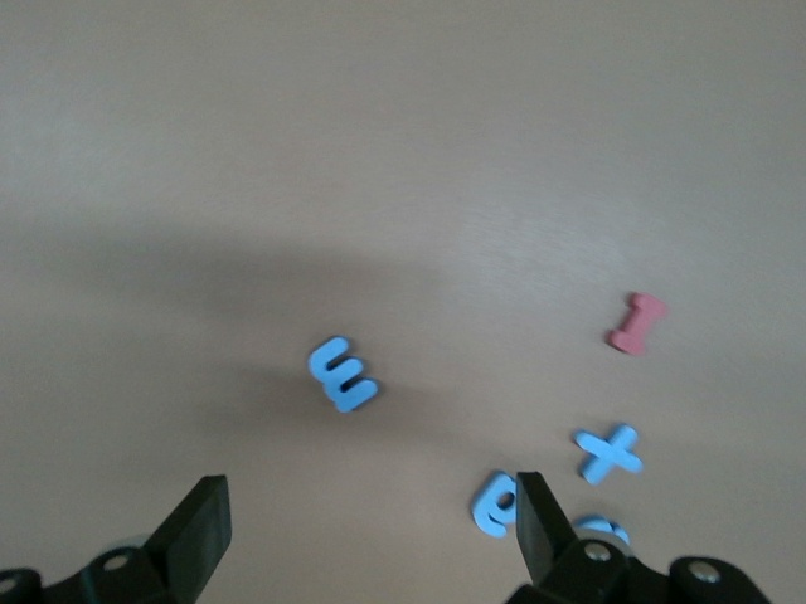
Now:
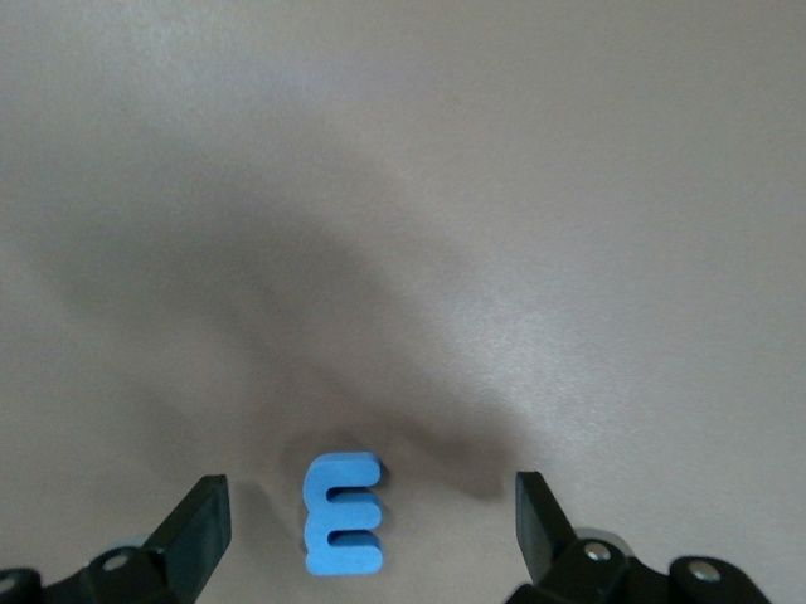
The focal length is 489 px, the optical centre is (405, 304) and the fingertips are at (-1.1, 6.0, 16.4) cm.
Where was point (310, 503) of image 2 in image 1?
[321, 377]
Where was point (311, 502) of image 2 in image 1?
[322, 375]
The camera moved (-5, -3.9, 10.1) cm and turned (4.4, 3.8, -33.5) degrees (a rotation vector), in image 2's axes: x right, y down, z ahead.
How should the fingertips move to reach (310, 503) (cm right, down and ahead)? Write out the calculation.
Same point in image 1: (321, 377)
Lens distortion: small
Corrected for the turn = (321, 377) rotated by (-4.4, -3.8, 33.5) degrees = (250, 345)
Disparity in y = 345 - 503 = -158 px
Pixels from centre = 345 - 304 = 41 px
Depth = (focal length · move down - pixels from centre · move ahead) / disparity = (489 · (-3.9) - 41 · 10.1) / (-158) = (-1907.1 - 414.1) / (-158) = -2321.2 / (-158) = 14.7 cm
Right of the camera = (x - centre x) · depth / focal length = (310 - 405) · 14.7 / 489 = -2.9 cm
Down from the camera = (y - centre y) · depth / focal length = (503 - 304) · 14.7 / 489 = 6.0 cm
Offset = (right, down, depth) - fingertips = (-2.9, 6.0, 14.7) - (-1.1, 6.0, 16.4) = (-1.8, 0.0, -1.7) cm
Would closing now pinch that exact spot? yes
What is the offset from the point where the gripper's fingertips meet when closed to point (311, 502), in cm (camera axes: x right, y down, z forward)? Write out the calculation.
Same point in image 1: (322, 375)
Lens distortion: small
Corrected for the turn = (322, 375) rotated by (-4.4, -3.8, 33.5) degrees = (252, 344)
Disparity in y = 344 - 502 = -158 px
Pixels from centre = 344 - 304 = 40 px
Depth = (focal length · move down - pixels from centre · move ahead) / disparity = (489 · (-3.9) - 40 · 10.1) / (-158) = (-1907.1 - 404) / (-158) = -2311.1 / (-158) = 14.6 cm
Right of the camera = (x - centre x) · depth / focal length = (311 - 405) · 14.6 / 489 = -2.8 cm
Down from the camera = (y - centre y) · depth / focal length = (502 - 304) · 14.6 / 489 = 5.9 cm
Offset = (right, down, depth) - fingertips = (-2.8, 5.9, 14.6) - (-1.1, 6.0, 16.4) = (-1.7, -0.1, -1.8) cm
Would closing now pinch that exact spot? yes
